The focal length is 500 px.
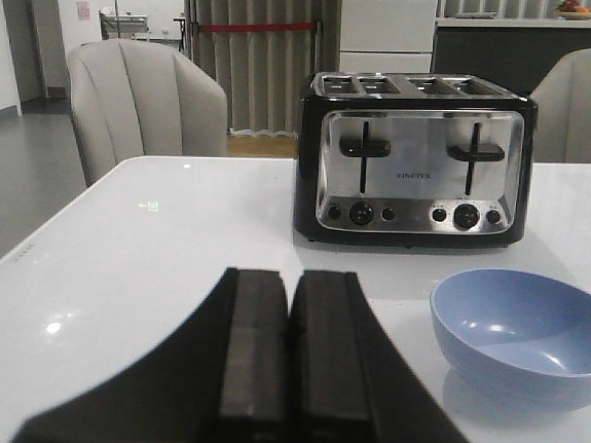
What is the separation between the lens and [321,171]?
55.5cm

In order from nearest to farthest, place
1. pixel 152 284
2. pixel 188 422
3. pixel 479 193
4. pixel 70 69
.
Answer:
pixel 188 422, pixel 152 284, pixel 479 193, pixel 70 69

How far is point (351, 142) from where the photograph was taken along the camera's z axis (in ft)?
1.769

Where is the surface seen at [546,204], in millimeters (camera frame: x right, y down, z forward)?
(363, -26, 737)

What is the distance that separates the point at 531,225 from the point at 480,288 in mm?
286

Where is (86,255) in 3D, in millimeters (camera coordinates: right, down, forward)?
(-234, 38, 570)

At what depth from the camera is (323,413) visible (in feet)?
0.243

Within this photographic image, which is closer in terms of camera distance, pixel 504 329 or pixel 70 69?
pixel 504 329

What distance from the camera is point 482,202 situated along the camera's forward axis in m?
0.563

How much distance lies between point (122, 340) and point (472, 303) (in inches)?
11.57

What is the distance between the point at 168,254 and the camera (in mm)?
575

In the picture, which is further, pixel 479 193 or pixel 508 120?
pixel 479 193

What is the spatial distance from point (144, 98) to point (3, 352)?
129.4 cm

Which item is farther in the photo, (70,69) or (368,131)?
(70,69)

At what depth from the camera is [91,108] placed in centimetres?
143.7

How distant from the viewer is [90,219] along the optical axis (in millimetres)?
665

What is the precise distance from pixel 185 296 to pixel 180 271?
0.051 m

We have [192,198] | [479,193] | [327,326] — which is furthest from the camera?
[192,198]

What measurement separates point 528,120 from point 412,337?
0.864ft

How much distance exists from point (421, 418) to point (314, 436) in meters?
0.016

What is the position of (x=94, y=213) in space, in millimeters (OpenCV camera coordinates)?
(-273, -11, 684)

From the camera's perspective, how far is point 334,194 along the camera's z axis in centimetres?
56.7

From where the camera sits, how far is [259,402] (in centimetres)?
7.6
